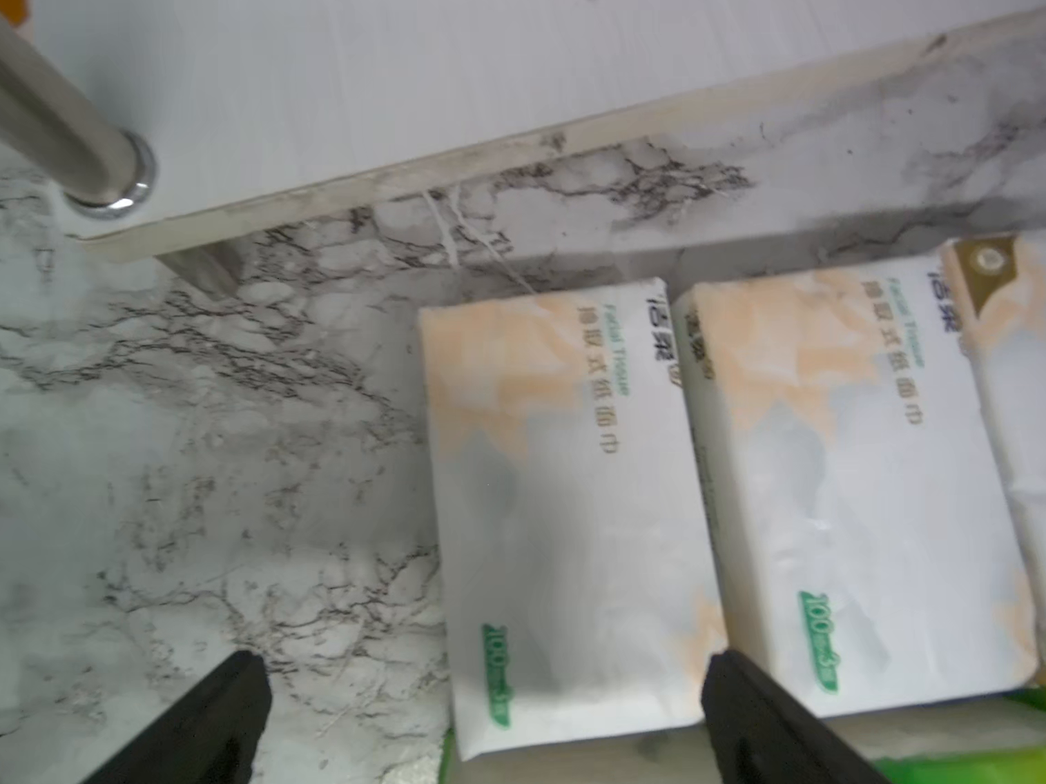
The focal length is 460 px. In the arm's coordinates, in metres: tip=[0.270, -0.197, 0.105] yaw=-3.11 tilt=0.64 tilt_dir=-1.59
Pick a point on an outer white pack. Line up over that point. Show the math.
Outer white pack: pixel (583, 611)
Spot straight below the gripper: (470, 616)
Offset right in the image: about 0.033 m
Offset up in the image: about 0.002 m
Image right, in the arm's axes = (cos(yaw), sin(yaw)) = (cos(-3.11), sin(-3.11)) = (-1.000, -0.032)
Image up, in the arm's axes = (-sin(yaw), cos(yaw)) = (0.032, -1.000)
Move = offset right * image right + offset up * image up = 0.033 * (-1.000, -0.032) + 0.002 * (0.032, -1.000) = (-0.033, -0.003) m
Target = tip + move = (0.270, -0.197) + (-0.033, -0.003) = (0.237, -0.200) m
Distance to move = sqrt((-0.033)^2 + (-0.003)^2) = 0.033 m
Already lined up (within 0.02 m)? 0.033 >= 0.02, so no
